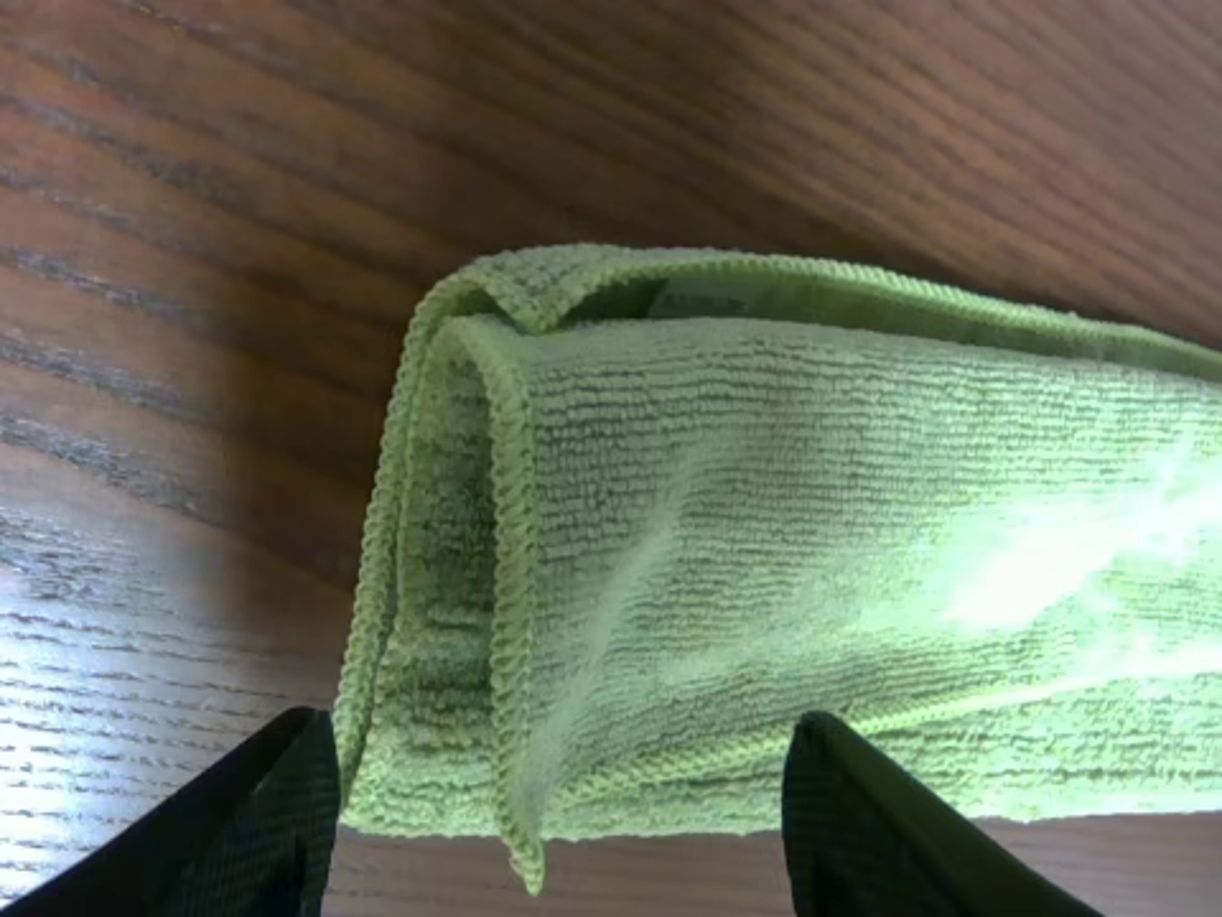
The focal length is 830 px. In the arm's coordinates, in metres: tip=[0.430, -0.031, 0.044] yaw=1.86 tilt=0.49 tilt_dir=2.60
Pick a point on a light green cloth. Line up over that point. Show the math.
Light green cloth: pixel (958, 518)
Going straight down, the gripper lands at: (457, 643)
Gap right in the image: about 0.092 m
Gap up in the image: about 0.017 m
Image right, in the arm's axes = (cos(yaw), sin(yaw)) = (cos(1.86), sin(1.86)) = (-0.285, 0.958)
Image up, in the arm's axes = (-sin(yaw), cos(yaw)) = (-0.958, -0.285)
Move = gap right * image right + gap up * image up = 0.092 * (-0.285, 0.958) + 0.017 * (-0.958, -0.285) = (-0.043, 0.083) m
New position = tip + move = (0.430, -0.031) + (-0.043, 0.083) = (0.387, 0.052) m
Length of the move = sqrt((-0.043)^2 + 0.083^2) = 0.093 m
Already lined up (within 0.02 m)? 0.093 >= 0.02, so no
